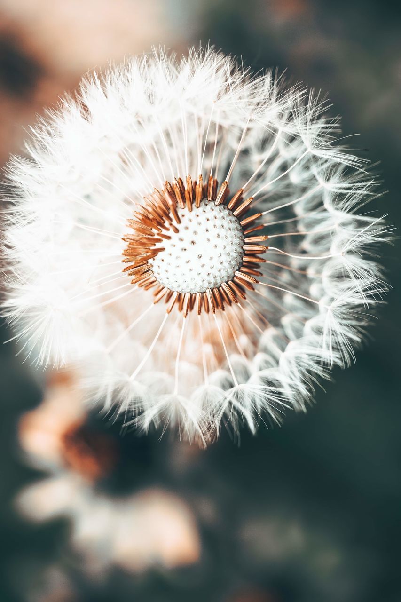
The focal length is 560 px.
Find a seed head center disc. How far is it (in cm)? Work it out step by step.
Position in the image: (201, 249)
Edge pixels: (167, 287), (232, 215)
Span in the image = sqrt((232 - 167)**2 + (287 - 215)**2) = 97 px
Actual span ~ 1.1 cm
Distance from the camera = focal length * actual span / span in the image = 560 * 1.1 / 97 = 6.4 cm
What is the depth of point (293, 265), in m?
0.074
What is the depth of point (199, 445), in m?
0.080
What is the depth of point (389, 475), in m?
0.081
